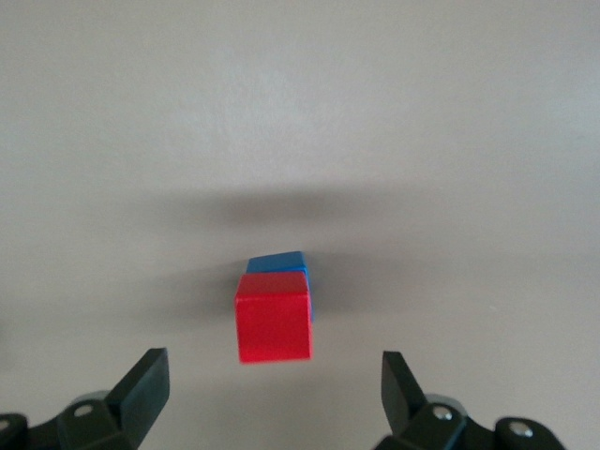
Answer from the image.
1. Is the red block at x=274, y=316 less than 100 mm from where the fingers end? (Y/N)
Y
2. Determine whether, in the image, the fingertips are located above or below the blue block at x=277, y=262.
below
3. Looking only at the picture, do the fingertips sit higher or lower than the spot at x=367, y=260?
lower
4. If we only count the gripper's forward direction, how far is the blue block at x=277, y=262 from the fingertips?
14.7 cm
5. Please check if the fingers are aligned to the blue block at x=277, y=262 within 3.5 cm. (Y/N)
Y
